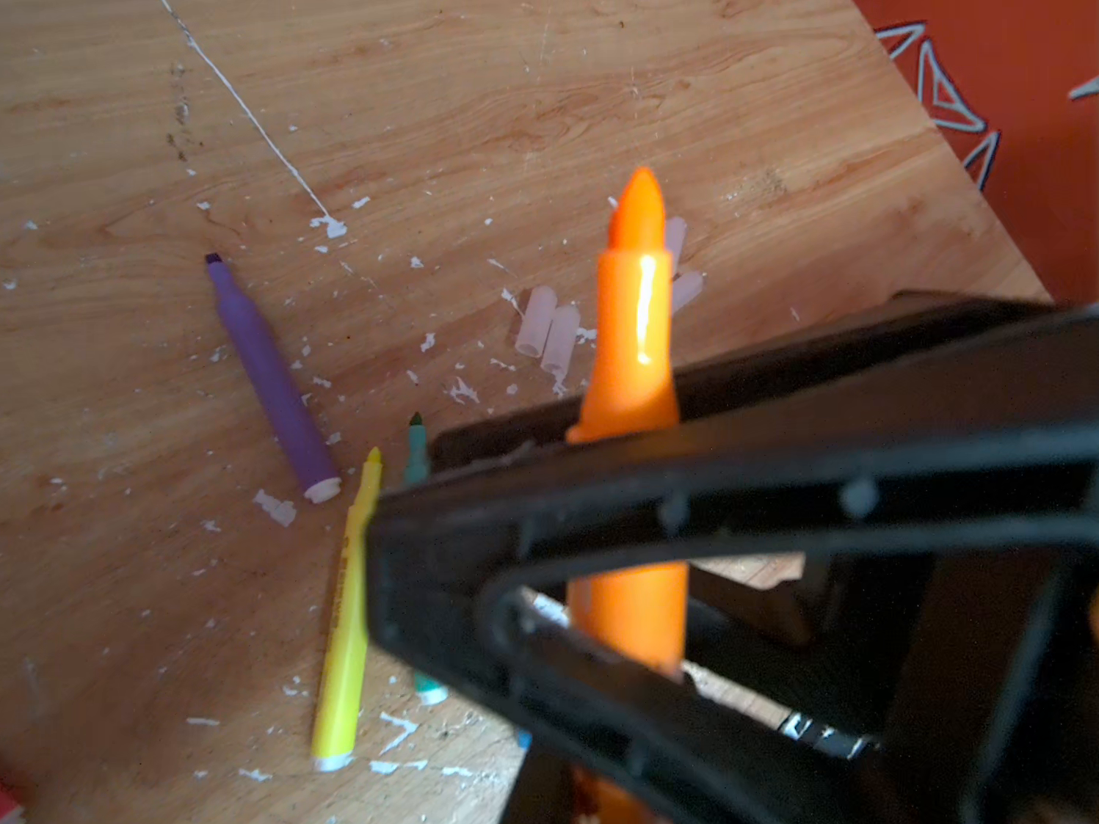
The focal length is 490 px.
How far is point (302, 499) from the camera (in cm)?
22.7
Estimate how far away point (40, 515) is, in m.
0.196
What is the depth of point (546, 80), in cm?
34.2
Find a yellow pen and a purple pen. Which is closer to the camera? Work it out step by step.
Yellow pen: at (346, 657), depth ≈ 20.7 cm
Purple pen: at (243, 321), depth ≈ 23.0 cm
Depths: 20.7 < 23.0
Answer: yellow pen
